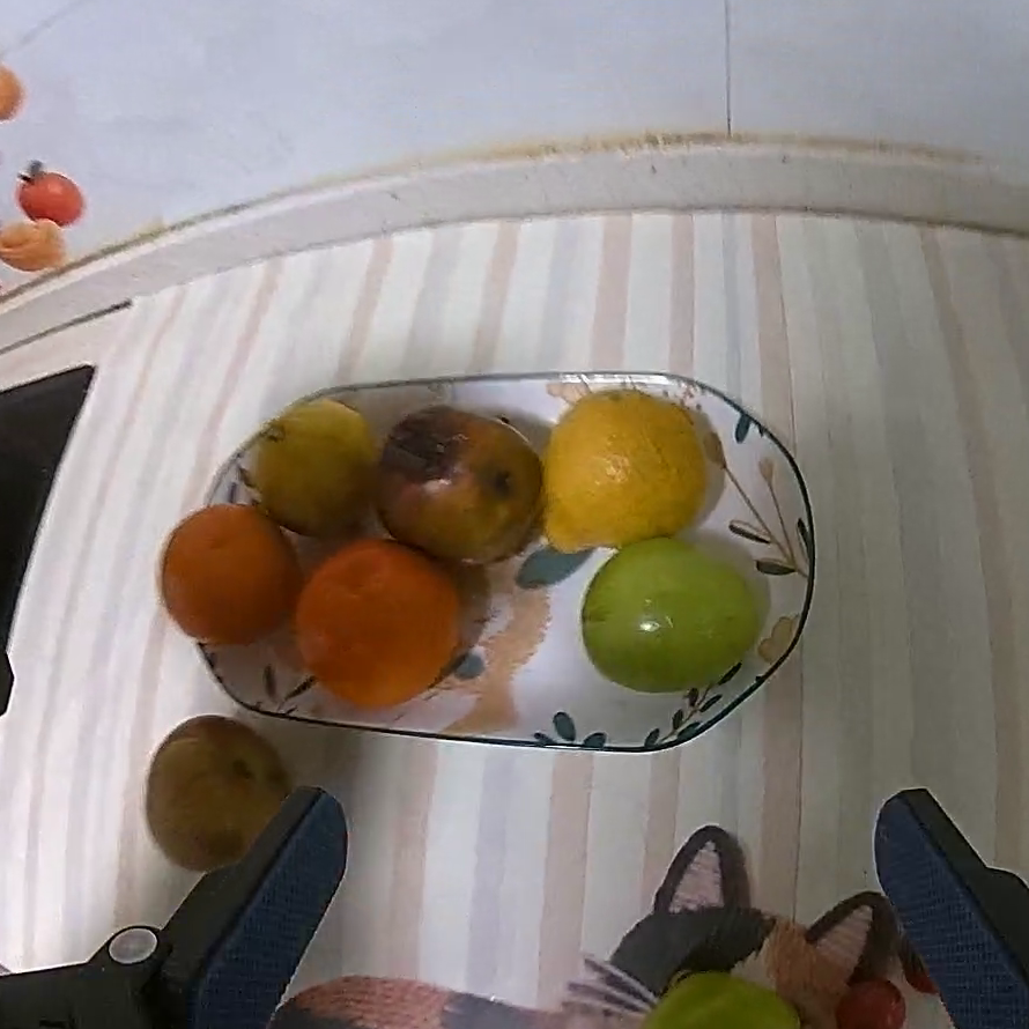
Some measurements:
If I want a cropped picture showing the brown pear-like fruit at pixel (454,479) without the green fruit at pixel (667,620), should I cut from the right or left side? Answer: right
Suppose an object were set at the exact midpoint of the green fruit at pixel (667,620) and the brown pear-like fruit at pixel (454,479). Would it show up right of the green fruit at pixel (667,620) in the image? Answer: no
